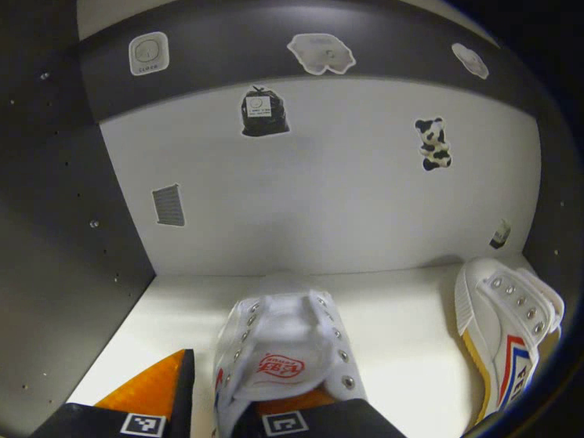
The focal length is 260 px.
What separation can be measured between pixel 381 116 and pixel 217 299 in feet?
0.73

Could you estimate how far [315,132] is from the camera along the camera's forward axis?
0.559ft

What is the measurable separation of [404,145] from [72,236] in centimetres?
26.0

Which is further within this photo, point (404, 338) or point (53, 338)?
point (404, 338)

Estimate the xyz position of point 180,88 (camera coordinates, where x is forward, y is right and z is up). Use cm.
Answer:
(14.7, -7.1, 11.1)

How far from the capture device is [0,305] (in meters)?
0.06

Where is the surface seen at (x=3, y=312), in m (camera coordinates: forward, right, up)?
(0.056, -0.149, -0.059)

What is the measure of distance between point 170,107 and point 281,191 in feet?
0.37

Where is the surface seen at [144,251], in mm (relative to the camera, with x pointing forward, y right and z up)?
(222, -149, -37)

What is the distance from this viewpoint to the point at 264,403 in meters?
0.08

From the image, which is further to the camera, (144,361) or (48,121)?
(144,361)

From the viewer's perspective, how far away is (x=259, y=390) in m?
0.09

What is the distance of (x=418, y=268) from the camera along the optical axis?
0.816 ft

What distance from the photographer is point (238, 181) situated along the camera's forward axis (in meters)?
0.19

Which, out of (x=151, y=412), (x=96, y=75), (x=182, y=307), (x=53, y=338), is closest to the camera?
(x=151, y=412)

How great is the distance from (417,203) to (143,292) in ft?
0.93

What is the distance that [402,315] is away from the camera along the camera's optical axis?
193mm

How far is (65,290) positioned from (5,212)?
0.08 m

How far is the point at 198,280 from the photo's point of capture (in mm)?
238

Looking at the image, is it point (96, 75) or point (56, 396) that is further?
point (96, 75)

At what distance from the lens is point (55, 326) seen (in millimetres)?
95

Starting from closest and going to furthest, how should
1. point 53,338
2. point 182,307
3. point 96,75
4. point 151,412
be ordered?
point 151,412 → point 53,338 → point 96,75 → point 182,307

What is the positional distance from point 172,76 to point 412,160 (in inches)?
7.63
